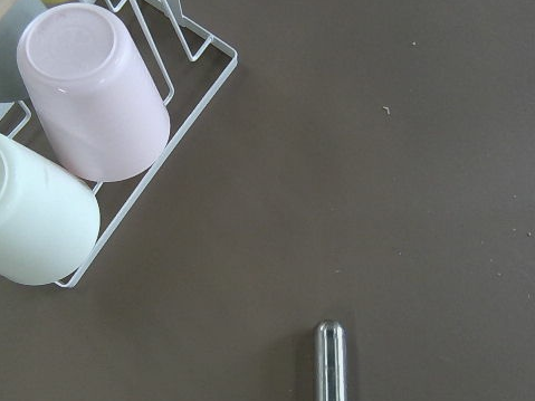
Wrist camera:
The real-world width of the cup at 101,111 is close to 2.5 in.
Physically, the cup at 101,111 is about 4.0 in in length.
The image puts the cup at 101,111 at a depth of 10.7 in.
